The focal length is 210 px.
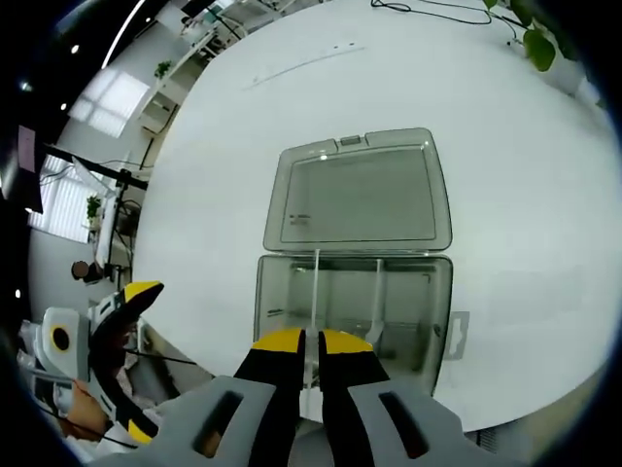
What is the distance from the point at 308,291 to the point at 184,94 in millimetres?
3822

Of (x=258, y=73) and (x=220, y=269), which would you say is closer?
(x=220, y=269)

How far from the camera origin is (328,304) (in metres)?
0.191

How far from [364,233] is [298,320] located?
4.38 inches

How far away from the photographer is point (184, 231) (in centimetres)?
33.5

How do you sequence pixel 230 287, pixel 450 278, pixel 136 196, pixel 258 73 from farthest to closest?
pixel 136 196 > pixel 258 73 > pixel 230 287 > pixel 450 278

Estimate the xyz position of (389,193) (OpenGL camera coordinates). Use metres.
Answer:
(0.065, 0.039, -0.163)

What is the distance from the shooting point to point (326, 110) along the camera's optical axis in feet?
0.790

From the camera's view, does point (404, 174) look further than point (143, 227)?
No

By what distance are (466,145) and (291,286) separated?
242 mm

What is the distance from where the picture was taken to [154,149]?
2.962m

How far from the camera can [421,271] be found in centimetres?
15.8

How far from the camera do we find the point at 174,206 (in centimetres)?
37.8

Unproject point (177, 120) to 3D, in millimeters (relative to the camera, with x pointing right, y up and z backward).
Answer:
(-504, 446, -557)

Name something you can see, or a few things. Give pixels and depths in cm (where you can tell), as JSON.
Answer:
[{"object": "divider", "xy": [315, 281]}, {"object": "tray", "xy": [397, 292], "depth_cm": 16.5}]

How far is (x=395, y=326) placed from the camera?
0.159 m

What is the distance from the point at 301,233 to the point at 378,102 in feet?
0.627

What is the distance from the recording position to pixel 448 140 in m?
0.164
